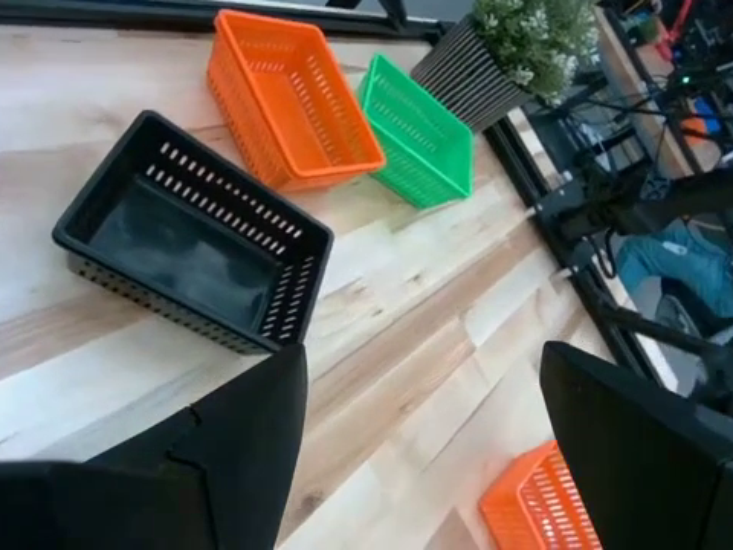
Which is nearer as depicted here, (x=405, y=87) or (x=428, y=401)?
(x=428, y=401)

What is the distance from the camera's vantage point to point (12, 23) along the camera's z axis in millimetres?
353

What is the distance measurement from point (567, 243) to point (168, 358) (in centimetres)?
63.3

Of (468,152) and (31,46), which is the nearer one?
(31,46)

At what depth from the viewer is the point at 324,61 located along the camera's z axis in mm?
475

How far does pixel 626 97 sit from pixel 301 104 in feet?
5.814

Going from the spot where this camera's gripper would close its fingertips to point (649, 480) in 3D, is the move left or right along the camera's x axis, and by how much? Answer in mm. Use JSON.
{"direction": "right", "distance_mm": 28}

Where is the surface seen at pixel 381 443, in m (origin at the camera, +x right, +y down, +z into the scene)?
(0.013, 0.143, 0.417)

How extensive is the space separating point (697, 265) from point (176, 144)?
8.607 ft

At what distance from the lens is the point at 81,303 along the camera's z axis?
0.311 metres

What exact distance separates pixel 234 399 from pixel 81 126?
357 millimetres

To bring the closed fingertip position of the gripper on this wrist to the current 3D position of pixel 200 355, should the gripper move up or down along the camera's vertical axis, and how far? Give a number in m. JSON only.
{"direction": "down", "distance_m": 0.036}

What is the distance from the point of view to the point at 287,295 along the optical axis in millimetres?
378

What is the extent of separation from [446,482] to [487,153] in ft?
1.659

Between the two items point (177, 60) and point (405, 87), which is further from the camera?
point (405, 87)

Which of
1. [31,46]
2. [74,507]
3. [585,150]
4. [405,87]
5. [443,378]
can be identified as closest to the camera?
[74,507]

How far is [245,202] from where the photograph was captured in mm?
371

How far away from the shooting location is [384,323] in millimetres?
474

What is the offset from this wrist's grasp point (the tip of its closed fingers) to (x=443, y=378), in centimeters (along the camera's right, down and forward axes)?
(6.5, 8.4, 38.9)

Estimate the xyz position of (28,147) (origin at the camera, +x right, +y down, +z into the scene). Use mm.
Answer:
(-221, -83, 327)

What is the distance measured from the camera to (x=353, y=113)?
1.537ft

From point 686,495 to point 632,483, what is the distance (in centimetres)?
1.2

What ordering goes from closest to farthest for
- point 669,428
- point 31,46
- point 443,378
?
point 669,428 → point 31,46 → point 443,378

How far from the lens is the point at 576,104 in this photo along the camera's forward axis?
294.2 centimetres

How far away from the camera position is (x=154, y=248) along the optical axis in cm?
35.0

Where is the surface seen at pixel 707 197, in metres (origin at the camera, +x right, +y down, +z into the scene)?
(0.423, -0.096, 0.598)

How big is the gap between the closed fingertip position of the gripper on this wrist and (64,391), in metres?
0.262
